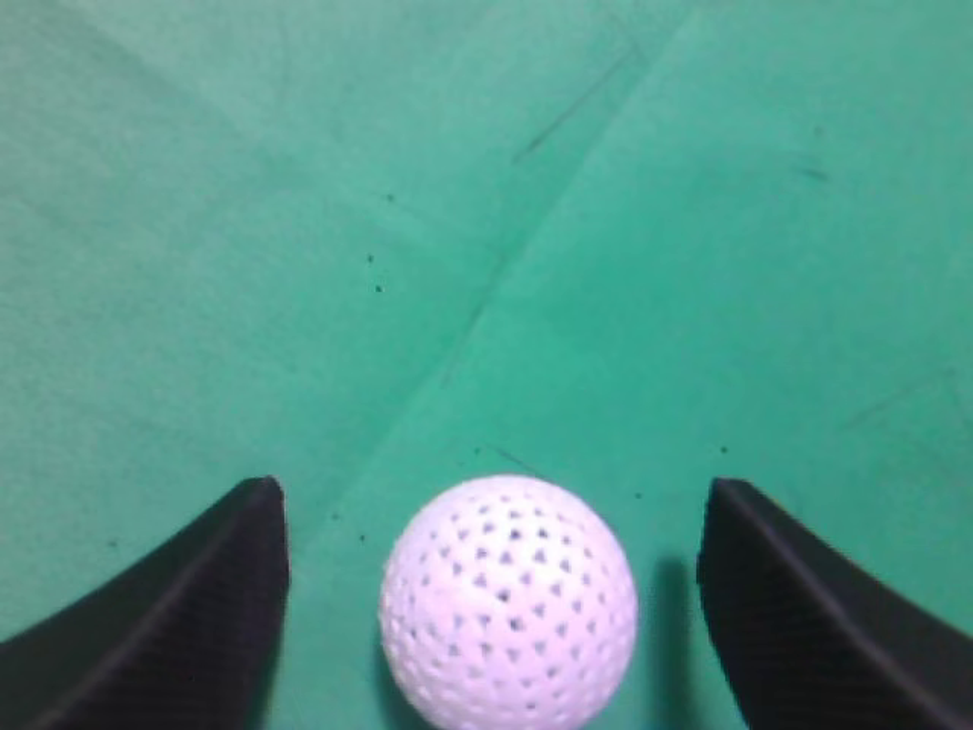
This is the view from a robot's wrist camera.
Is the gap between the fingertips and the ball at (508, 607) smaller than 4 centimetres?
Yes

